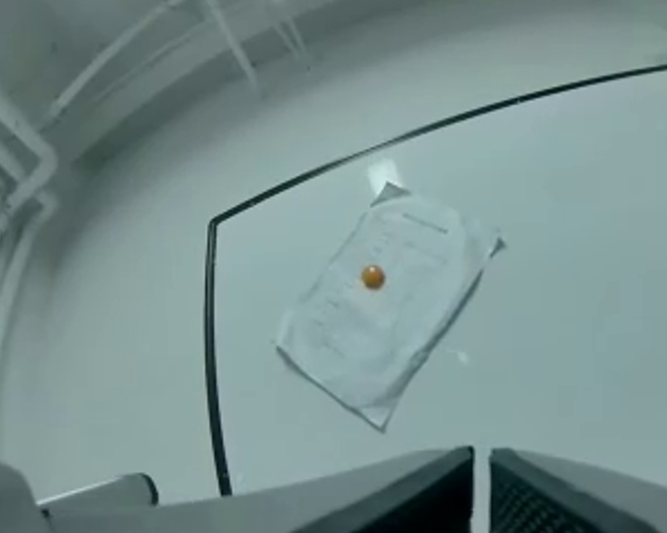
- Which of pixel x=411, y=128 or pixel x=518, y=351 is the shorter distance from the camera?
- Pixel x=518, y=351.
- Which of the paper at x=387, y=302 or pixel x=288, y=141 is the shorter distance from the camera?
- The paper at x=387, y=302.
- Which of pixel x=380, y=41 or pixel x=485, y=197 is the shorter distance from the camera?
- Pixel x=485, y=197.
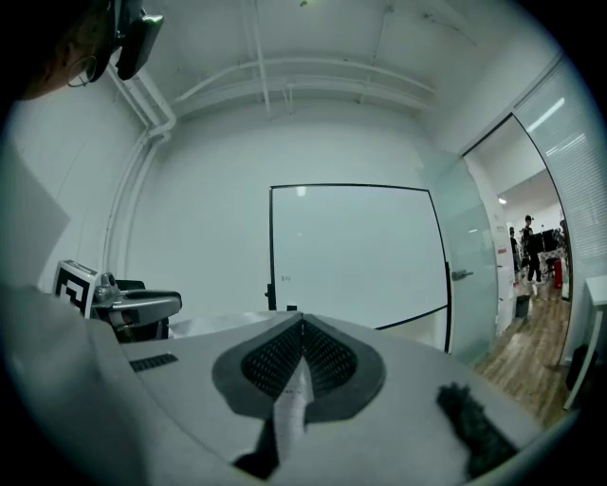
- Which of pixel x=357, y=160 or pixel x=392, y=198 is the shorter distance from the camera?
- Pixel x=392, y=198.
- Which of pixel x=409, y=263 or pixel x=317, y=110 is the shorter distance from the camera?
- Pixel x=409, y=263.
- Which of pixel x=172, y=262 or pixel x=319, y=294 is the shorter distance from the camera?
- Pixel x=319, y=294.
